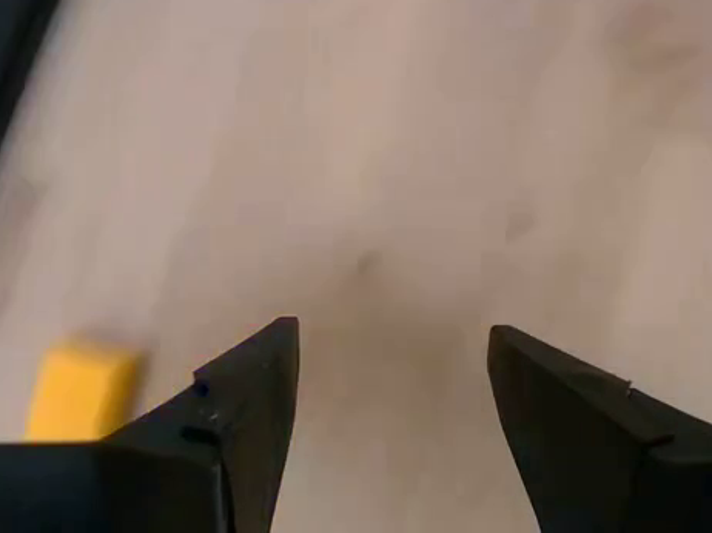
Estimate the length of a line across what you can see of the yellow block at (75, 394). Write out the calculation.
Real span ~ 2.9 cm
Opposite edges: (35, 385), (128, 407)
Apparent span = sqrt((128 - 35)**2 + (407 - 385)**2) = 96 px
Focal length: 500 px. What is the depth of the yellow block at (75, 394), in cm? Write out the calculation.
Depth = focal length * real span / apparent span = 500 * 2.9 / 96 = 15.1 cm
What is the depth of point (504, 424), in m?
0.098
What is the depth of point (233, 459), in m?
0.064
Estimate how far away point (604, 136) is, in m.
0.169
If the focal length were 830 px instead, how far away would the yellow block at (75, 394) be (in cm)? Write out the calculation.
Depth = focal length * real span / apparent span = 830 * 2.9 / 96 = 25.1 cm
